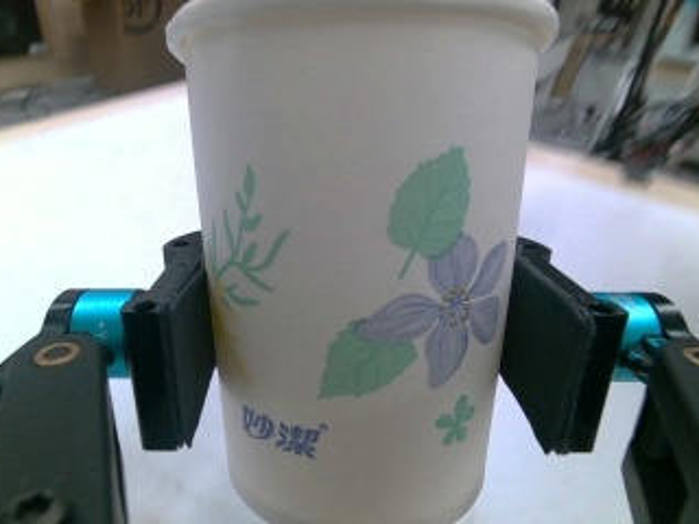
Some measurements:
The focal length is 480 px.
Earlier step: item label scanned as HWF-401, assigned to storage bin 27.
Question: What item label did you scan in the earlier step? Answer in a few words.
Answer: HWF-401

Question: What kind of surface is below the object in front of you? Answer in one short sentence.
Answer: It is a plain white surface.

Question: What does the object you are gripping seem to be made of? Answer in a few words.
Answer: Paper

Question: From the camera's point of view, is the floral paper cup at pixel <359, 263> more than 40 mm away? Return a boolean.
Answer: True

Question: Quick one: depth of the spot at pixel <16, 112>?
Answer: About 1894 mm

Question: what is distance between the spot at pixel <632, 341> and the floral paper cup at pixel <359, 263>
Answer: About 46 mm

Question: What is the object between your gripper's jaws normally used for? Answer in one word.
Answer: Drinking

